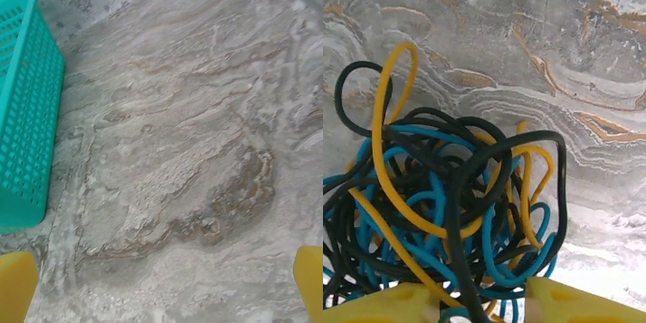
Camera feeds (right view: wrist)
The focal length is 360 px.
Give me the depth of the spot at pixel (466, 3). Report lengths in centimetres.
11.5
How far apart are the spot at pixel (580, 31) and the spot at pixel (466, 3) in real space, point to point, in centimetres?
4.0
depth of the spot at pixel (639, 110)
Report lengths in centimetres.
13.0
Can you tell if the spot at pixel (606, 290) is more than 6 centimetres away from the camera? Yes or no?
yes
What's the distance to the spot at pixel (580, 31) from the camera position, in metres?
0.122
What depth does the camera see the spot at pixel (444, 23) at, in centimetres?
11.5
